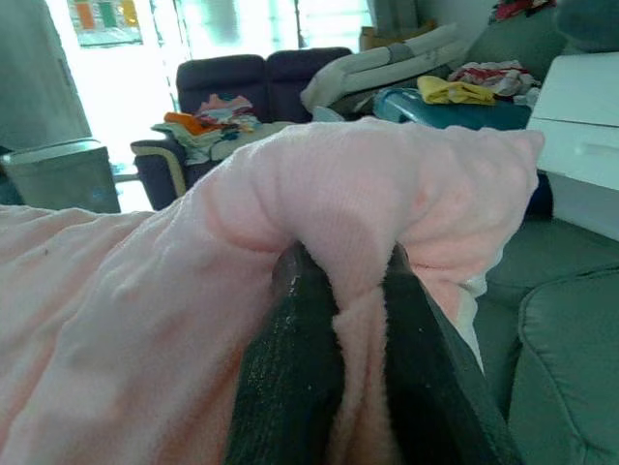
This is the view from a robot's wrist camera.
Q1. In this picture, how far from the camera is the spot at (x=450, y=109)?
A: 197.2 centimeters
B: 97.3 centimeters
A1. B

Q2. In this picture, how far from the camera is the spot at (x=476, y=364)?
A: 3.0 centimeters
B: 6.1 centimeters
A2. B

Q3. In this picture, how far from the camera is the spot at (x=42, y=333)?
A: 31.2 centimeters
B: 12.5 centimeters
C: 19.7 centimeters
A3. B

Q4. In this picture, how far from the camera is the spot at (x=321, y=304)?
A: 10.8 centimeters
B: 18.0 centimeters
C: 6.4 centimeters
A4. C

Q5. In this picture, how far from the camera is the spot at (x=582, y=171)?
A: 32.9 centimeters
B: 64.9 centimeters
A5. B

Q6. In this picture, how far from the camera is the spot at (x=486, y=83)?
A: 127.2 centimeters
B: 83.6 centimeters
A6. A

